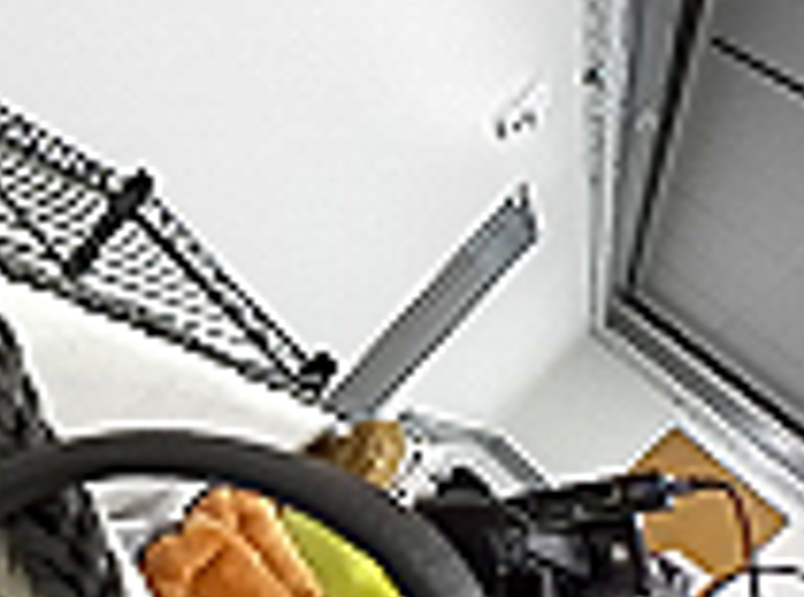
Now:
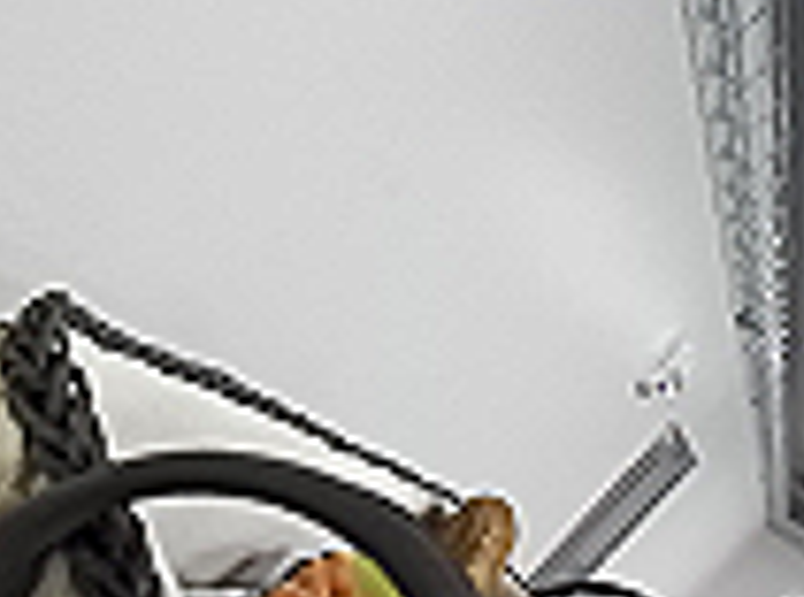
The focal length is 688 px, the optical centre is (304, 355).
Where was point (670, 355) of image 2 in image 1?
[524, 96]
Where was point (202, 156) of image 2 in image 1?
out of view
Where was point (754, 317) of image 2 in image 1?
[602, 73]
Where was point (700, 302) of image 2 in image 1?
[555, 39]
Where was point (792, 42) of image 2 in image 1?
out of view
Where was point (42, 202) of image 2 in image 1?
out of view
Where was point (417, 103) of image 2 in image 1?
out of view
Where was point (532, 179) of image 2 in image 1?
out of view
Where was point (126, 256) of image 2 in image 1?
out of view
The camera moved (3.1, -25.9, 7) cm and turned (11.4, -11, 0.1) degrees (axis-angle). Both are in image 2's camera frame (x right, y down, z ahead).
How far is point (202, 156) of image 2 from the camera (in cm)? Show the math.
Match in image 1: out of view, so can't triangulate
Estimated depth ≈ 51.4 cm
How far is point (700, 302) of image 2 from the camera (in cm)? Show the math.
Match in image 1: (555, 39)
Lens distortion: small
Without the rotation = (555, 39) rotated by (-11.4, 11, -0.1) degrees = (693, 172)
Shift in y = 172 − 302 = -130 px
Pixels from centre = 172 − 355 = -183 px
Depth = (focal length × move down − pixels from centre × move ahead) / shift = (688 × (-25.9) − (-183) × 7) / (-130) = (-17819.2 − (-1281)) / (-130) = -16538.2 / (-130) = 127.2 cm
